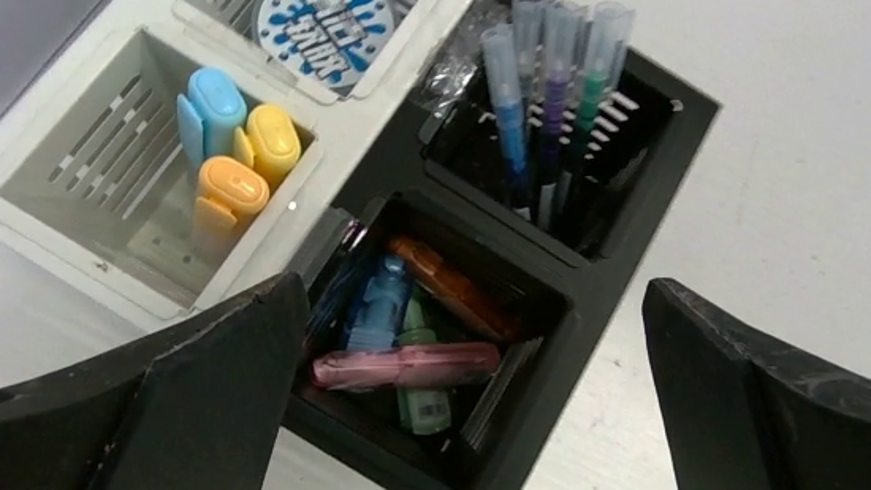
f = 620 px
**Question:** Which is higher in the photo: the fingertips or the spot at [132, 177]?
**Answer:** the spot at [132, 177]

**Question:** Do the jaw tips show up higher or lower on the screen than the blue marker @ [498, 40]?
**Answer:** lower

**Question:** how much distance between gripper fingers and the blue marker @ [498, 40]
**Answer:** 117 mm

